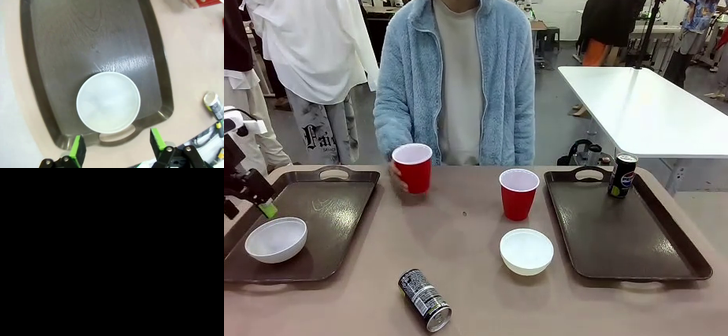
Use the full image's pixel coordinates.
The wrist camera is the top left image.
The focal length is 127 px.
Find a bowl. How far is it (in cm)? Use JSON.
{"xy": [108, 102], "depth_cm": 26.3}
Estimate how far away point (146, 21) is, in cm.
25.8
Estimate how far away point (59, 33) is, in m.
0.235
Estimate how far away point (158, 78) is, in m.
0.284
